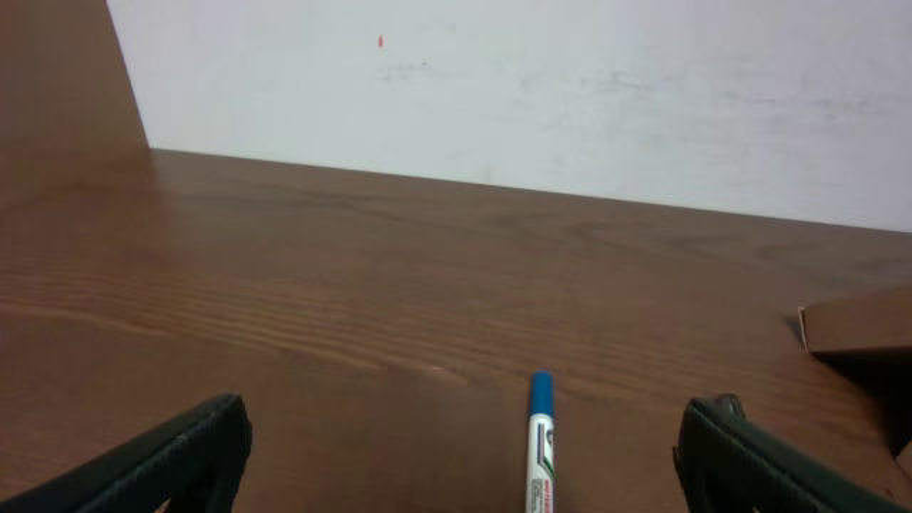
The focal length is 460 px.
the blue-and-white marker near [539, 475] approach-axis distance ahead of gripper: 10.1 cm
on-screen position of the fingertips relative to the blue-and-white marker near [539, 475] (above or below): above
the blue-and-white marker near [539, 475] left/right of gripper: right
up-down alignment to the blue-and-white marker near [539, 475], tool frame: 14.2 cm down
